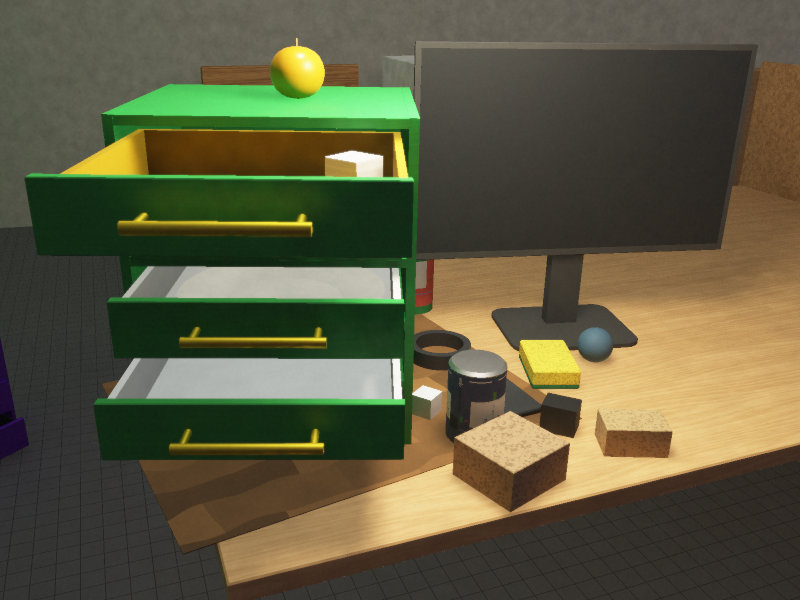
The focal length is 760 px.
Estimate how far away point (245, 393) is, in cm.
89.9
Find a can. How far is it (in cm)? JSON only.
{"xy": [474, 390], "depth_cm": 93.0}
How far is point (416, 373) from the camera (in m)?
1.158
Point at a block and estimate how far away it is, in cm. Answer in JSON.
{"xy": [560, 414], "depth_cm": 99.1}
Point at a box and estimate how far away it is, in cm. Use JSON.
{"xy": [510, 460], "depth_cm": 85.4}
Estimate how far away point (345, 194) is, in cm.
60.9
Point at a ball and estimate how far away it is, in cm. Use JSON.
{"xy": [595, 344], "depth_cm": 117.5}
